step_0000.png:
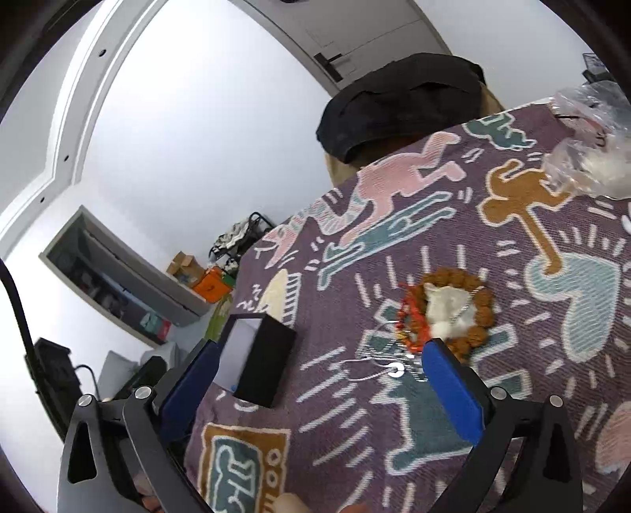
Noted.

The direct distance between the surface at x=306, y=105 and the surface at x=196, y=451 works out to 173.2 cm.
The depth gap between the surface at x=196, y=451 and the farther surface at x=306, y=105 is 103.9 cm.
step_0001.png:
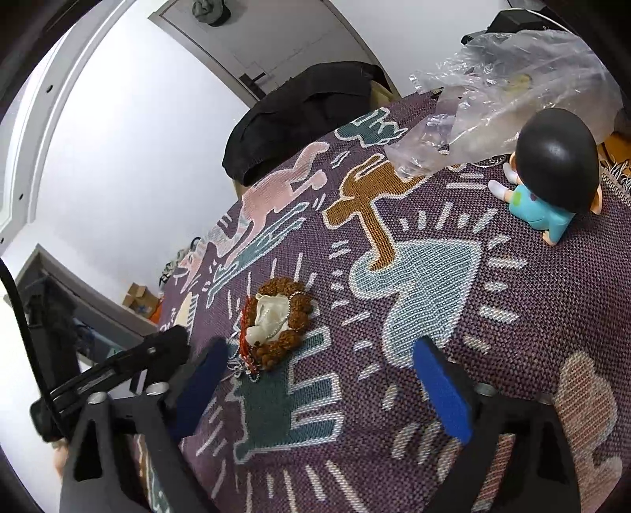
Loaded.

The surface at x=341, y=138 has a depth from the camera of 37.3 cm.
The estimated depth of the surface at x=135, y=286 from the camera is 209.7 cm.
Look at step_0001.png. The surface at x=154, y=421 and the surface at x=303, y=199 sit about 35.1 cm from each other.
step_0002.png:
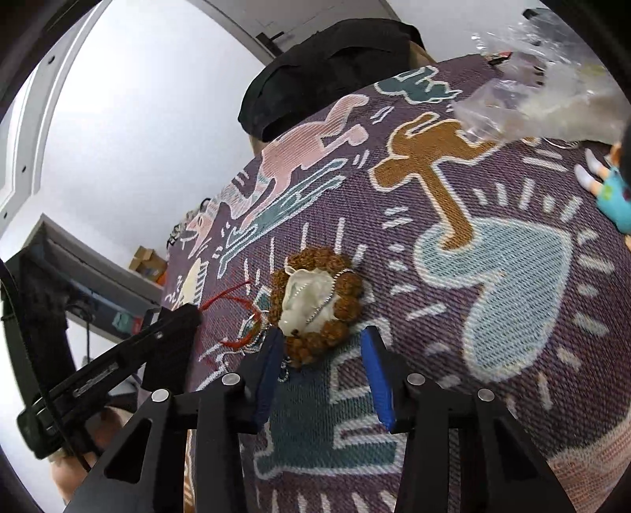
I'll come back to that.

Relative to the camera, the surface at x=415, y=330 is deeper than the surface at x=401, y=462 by 3.9 cm.
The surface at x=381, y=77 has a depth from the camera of 36.5 cm.
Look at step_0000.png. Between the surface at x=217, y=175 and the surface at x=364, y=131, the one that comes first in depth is the surface at x=364, y=131.
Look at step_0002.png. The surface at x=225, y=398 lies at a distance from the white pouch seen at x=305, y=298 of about 12.4 cm.
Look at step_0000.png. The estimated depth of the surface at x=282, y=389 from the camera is 28.6 cm.
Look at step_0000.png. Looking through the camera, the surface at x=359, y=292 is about 30.5 cm away.
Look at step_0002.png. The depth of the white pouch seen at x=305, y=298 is 18.5 cm.
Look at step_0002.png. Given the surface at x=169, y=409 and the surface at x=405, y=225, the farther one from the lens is the surface at x=405, y=225.
